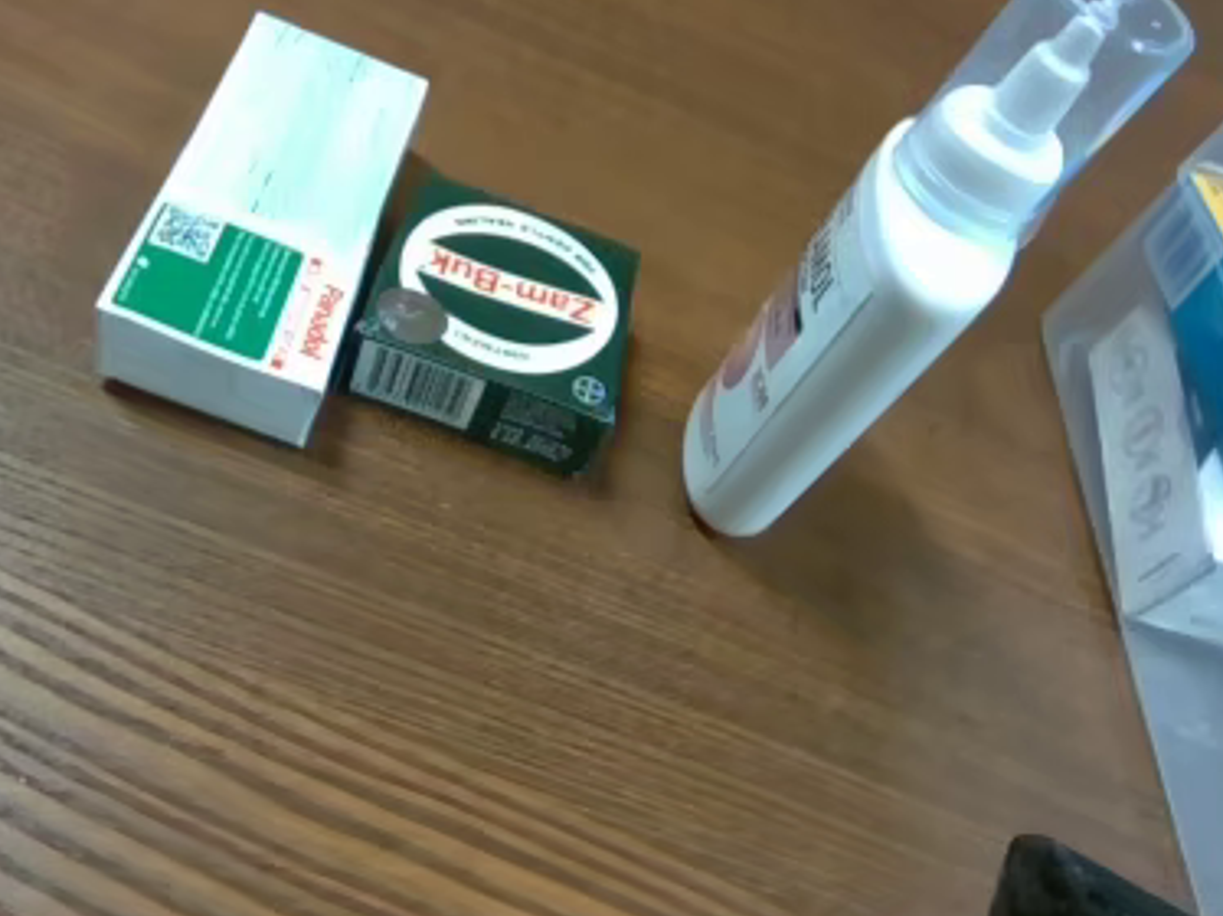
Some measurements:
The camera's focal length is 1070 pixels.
Question: To get the white spray bottle located at <910, 256> out of the picture by the shortest sideways route, do I slide it left or right? Format: JSON
Answer: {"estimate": "right"}

Question: Is more or less of the white-and-green box located at <233, 286> found on the photo's left half than on its right half? Format: JSON
Answer: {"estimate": "more"}

